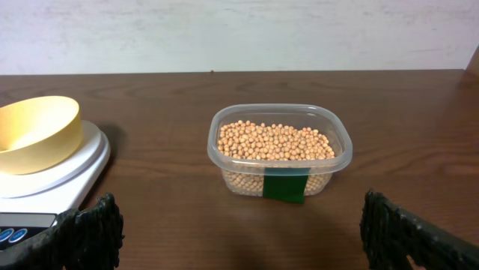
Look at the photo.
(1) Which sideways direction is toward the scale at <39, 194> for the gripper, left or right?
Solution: Left.
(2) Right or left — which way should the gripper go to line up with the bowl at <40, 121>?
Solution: Left.
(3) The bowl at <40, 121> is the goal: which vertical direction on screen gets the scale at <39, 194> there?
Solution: Up.
